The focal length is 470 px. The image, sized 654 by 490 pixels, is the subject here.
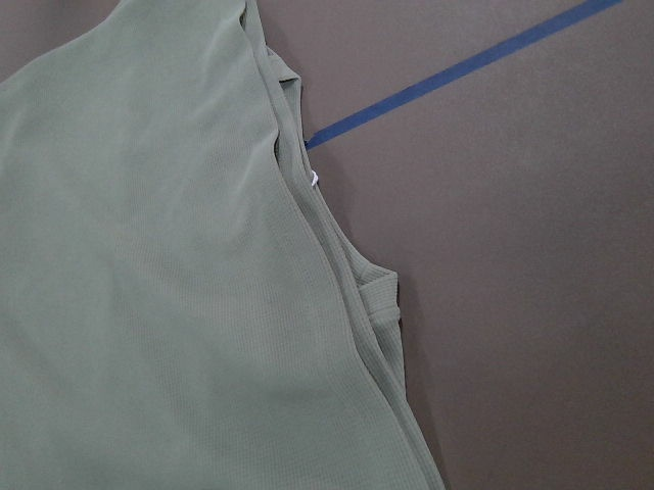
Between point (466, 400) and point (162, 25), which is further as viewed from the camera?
point (162, 25)

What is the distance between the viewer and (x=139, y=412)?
1.005 feet

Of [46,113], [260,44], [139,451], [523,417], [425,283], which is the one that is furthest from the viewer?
[46,113]

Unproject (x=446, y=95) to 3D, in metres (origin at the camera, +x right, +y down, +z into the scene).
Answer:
(0.071, -0.089, 0.285)

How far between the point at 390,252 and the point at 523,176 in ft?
0.270

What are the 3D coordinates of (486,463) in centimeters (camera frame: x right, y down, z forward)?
(7.5, 10.4, 22.3)

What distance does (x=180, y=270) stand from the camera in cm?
32.6

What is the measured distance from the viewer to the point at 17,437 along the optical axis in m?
0.342

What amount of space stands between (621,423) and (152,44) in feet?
1.403

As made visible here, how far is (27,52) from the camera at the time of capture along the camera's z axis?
1.593ft

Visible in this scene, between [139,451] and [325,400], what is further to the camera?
[139,451]

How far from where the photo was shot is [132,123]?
0.389m

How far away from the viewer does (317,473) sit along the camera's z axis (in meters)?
0.252

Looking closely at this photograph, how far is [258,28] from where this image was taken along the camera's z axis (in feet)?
1.193

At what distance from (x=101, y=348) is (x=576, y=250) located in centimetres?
30.9

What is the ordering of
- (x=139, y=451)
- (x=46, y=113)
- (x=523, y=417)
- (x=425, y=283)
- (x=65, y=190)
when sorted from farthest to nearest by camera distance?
(x=46, y=113), (x=65, y=190), (x=139, y=451), (x=425, y=283), (x=523, y=417)

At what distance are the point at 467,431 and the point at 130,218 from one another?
27.2 cm

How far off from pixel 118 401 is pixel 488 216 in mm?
264

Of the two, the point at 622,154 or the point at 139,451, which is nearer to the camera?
the point at 622,154

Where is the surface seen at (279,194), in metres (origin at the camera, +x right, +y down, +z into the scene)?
(-0.032, -0.032, 0.307)

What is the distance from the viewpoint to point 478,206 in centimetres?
25.8

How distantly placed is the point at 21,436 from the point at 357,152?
1.030ft

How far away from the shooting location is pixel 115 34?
43.4 cm
